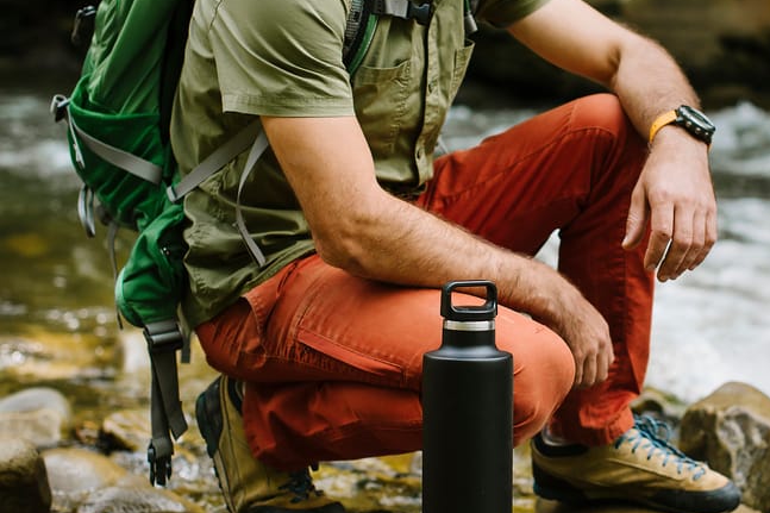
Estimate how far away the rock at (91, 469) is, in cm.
358.4
